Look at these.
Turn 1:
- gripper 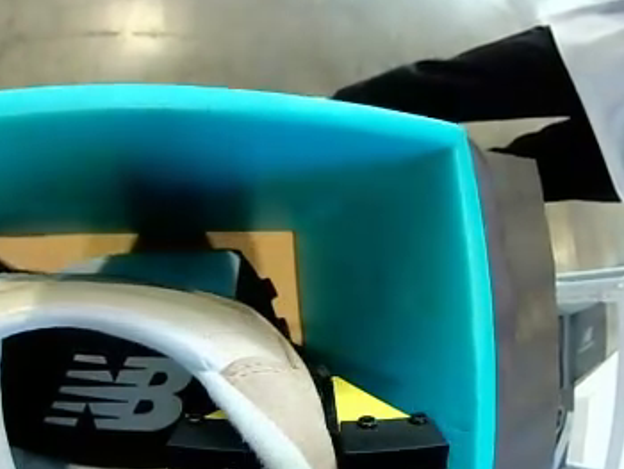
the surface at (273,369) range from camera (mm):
79
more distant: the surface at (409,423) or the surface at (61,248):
surface at (61,248)
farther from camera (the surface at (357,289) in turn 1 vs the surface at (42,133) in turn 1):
surface at (357,289) in turn 1
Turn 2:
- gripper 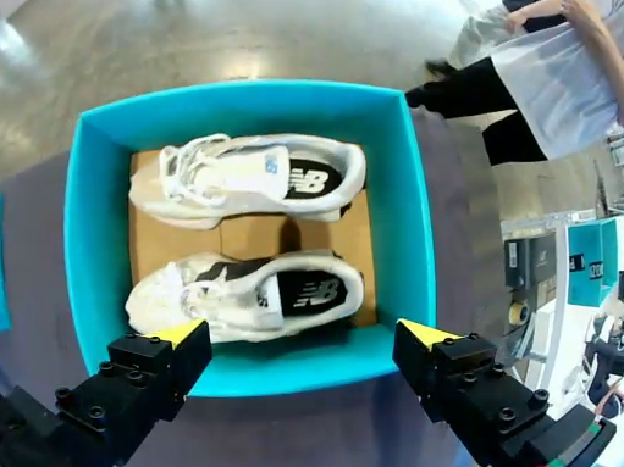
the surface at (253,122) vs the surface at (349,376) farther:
surface at (253,122)
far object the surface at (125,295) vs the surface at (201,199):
surface at (125,295)
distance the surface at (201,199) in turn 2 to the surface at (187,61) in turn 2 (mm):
1417
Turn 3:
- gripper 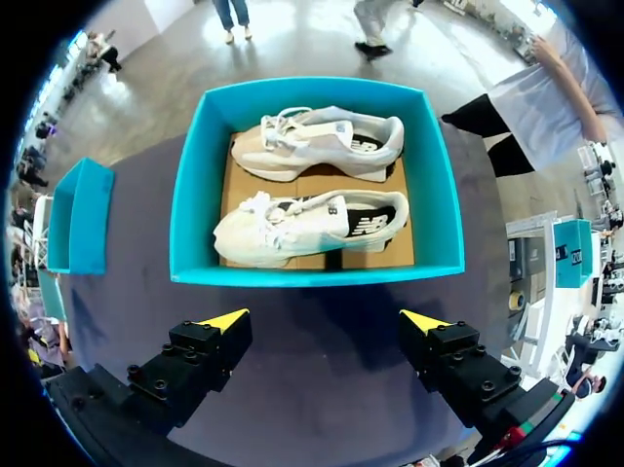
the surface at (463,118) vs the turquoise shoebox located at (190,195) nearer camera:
turquoise shoebox located at (190,195)
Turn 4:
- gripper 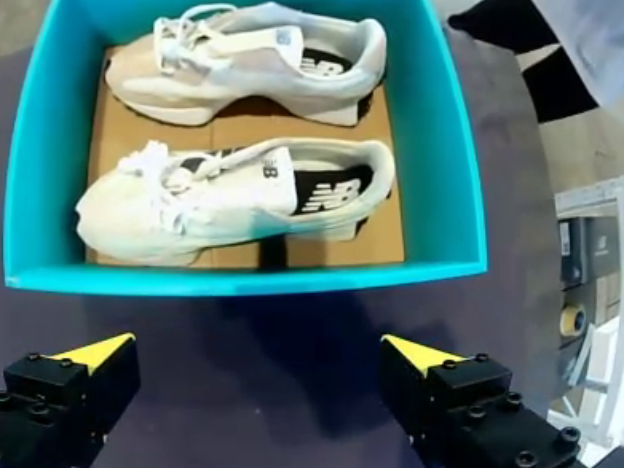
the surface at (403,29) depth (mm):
314
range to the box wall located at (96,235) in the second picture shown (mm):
224
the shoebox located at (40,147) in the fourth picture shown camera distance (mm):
208
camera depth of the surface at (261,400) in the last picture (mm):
333
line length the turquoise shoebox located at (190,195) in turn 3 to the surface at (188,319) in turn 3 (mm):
249
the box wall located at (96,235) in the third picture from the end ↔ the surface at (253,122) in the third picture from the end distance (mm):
236
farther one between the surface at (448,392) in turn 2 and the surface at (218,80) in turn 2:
surface at (218,80) in turn 2
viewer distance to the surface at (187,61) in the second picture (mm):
1097
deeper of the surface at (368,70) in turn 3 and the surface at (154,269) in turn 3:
surface at (368,70) in turn 3
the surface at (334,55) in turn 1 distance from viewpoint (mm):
1261
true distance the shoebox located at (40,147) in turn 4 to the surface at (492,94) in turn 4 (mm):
582
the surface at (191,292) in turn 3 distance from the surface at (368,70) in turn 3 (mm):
2029
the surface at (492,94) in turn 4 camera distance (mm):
440
